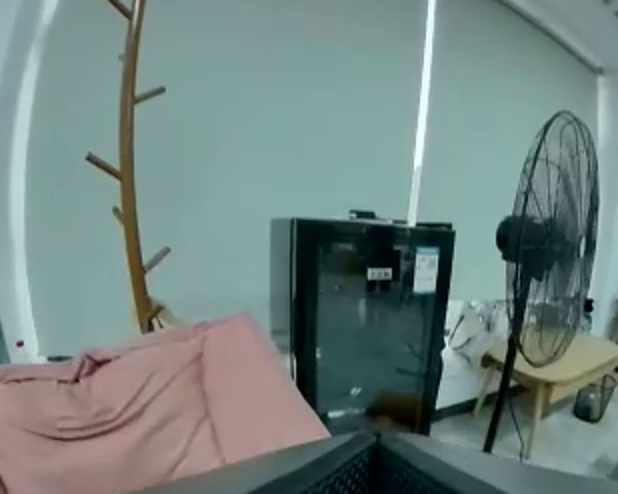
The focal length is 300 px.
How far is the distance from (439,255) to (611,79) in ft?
9.068

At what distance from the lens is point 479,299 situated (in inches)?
61.64

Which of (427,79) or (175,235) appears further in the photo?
(427,79)

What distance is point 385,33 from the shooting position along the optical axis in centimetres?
130.2

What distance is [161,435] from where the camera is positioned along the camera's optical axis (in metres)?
0.402

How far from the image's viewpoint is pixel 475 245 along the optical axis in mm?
1535

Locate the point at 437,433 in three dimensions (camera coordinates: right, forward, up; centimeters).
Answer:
(62.9, 126.4, -95.0)

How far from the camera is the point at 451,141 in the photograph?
1448 millimetres

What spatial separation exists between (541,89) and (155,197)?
7.468 ft

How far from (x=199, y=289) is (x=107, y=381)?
0.816 m

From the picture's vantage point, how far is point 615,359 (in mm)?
1075

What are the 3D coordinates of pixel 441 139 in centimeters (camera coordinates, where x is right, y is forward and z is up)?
(64.9, 143.3, 57.3)

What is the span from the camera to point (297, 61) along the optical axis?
1226 mm

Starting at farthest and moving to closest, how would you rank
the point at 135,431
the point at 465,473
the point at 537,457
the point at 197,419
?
the point at 537,457, the point at 197,419, the point at 135,431, the point at 465,473

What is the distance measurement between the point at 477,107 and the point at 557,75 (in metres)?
0.913

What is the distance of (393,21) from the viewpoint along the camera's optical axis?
130.2cm

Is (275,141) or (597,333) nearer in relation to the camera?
(275,141)

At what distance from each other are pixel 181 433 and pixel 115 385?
0.127 meters

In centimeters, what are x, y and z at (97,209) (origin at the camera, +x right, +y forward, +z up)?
(-80.7, 109.0, 16.2)

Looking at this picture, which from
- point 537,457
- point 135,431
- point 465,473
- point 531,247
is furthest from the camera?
point 537,457

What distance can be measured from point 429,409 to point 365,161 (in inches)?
41.81

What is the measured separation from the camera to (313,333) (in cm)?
58.6

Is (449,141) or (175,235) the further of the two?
(449,141)
